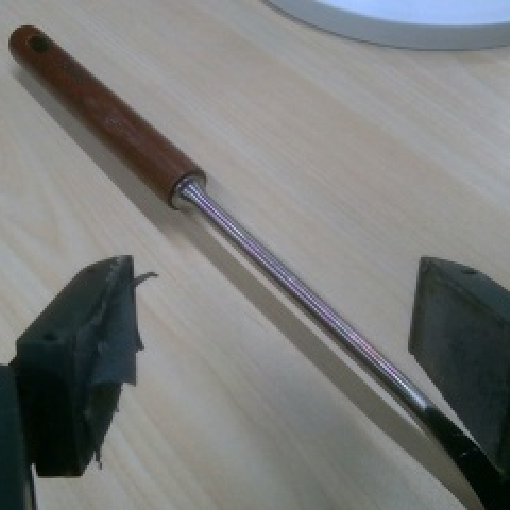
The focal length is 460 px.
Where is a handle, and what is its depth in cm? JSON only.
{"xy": [139, 143], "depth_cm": 16.4}
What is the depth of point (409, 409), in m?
0.128
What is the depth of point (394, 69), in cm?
20.6
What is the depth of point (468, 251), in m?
0.158
